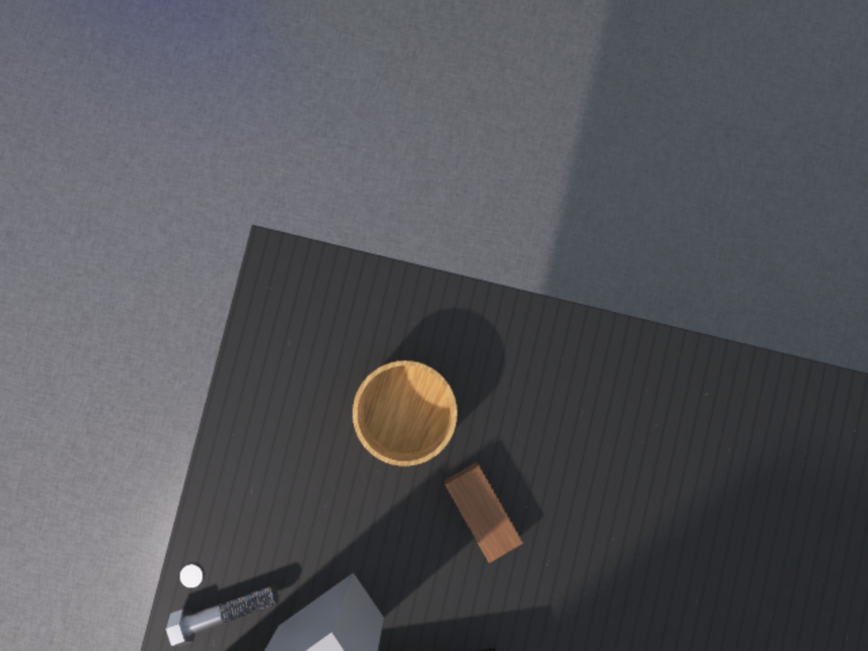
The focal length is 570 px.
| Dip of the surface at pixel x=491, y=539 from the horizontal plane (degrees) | 0 |
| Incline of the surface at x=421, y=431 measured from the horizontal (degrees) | 0 |
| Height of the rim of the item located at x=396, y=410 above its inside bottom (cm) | 4.4 |
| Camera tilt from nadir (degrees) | 3 |
